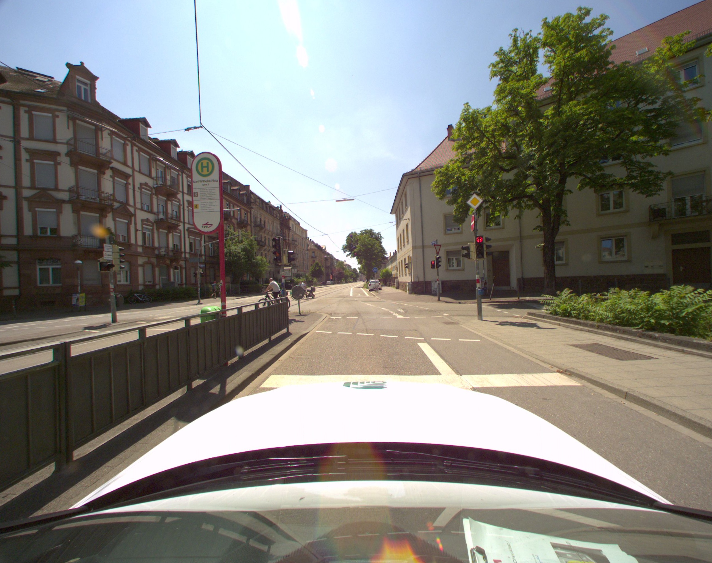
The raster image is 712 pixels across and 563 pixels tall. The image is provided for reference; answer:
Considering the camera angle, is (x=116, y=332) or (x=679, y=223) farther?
(x=679, y=223)

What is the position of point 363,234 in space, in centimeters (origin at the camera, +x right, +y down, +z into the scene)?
(188, -1099, 6289)

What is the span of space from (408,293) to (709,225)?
17.7m

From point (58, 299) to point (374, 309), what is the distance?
80.9 ft

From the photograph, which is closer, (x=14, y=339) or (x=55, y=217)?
(x=14, y=339)

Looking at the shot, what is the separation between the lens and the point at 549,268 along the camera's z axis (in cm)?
1567

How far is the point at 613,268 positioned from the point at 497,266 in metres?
6.71

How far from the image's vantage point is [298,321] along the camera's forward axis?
1012cm

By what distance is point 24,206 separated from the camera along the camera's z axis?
66.6ft

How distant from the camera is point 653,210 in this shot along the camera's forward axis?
14765 millimetres

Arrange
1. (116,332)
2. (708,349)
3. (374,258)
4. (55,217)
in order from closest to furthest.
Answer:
(116,332), (708,349), (55,217), (374,258)

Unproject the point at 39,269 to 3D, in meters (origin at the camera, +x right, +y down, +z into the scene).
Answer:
(-24.01, -0.93, 20.81)

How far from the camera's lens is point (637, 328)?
225 inches

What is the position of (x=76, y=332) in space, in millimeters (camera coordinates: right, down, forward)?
(-9701, 1743, 9493)

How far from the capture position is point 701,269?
14.3 metres

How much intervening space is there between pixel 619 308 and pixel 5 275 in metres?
34.6

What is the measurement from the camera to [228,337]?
180 inches

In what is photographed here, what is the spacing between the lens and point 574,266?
17720mm

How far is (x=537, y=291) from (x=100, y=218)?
34973 mm

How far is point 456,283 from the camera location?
71.5ft

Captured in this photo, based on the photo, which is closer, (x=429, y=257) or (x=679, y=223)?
(x=679, y=223)

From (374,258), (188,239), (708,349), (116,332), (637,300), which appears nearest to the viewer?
(116,332)

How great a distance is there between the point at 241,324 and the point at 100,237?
2558 cm
